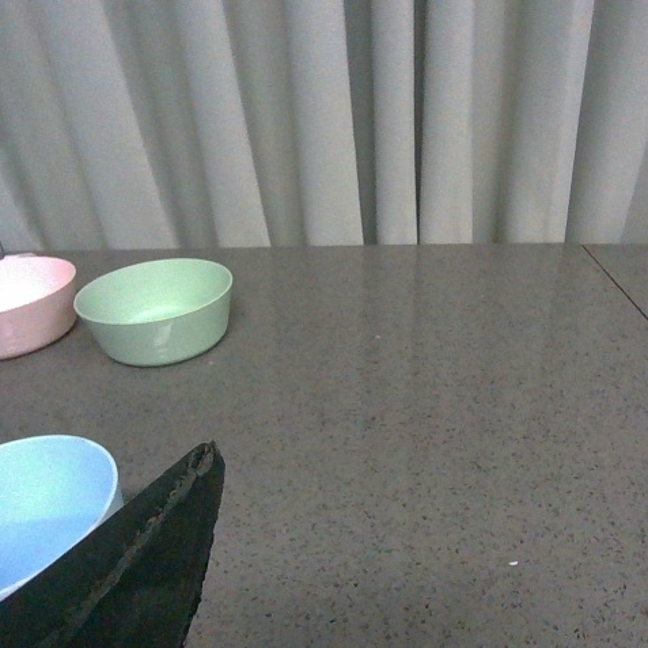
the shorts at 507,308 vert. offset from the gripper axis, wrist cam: can't see any shorts
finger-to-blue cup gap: 216 mm
